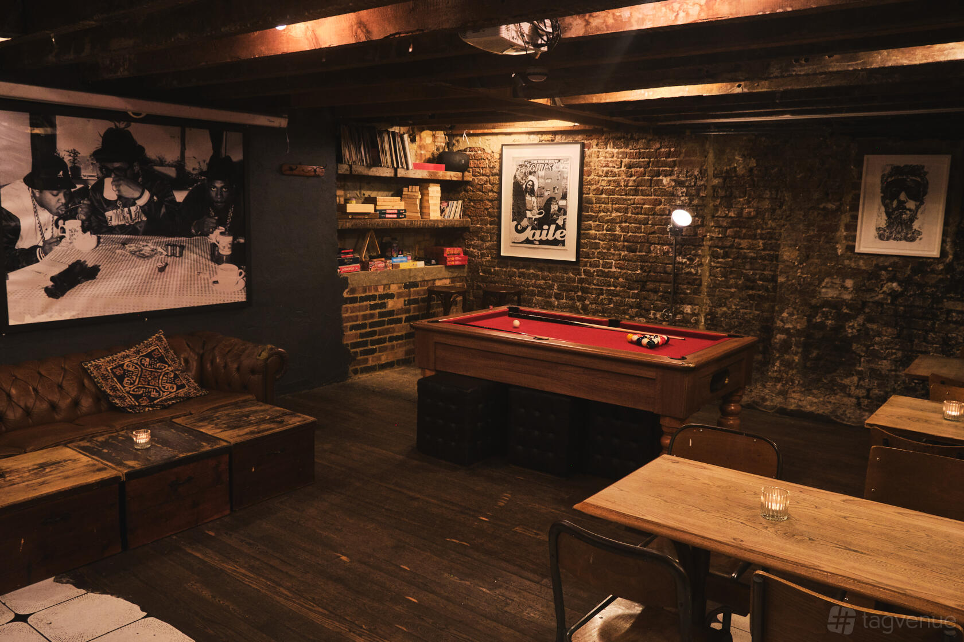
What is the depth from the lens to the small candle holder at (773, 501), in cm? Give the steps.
Edges: (774, 486), (774, 520)
True size parallel to the image plane ≈ 9.4 cm
Size in the image = 520 - 486 = 34 px
Focal length ≈ 720 px
Depth = focal length · true size / size in the image = 720 · 9.4 / 34 = 199.1 cm
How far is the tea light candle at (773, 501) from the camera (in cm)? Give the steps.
Edges: (774, 486), (774, 520)
True size parallel to the image plane ≈ 9.4 cm
Size in the image = 520 - 486 = 34 px
Depth = focal length · true size / size in the image = 720 · 9.4 / 34 = 199.1 cm
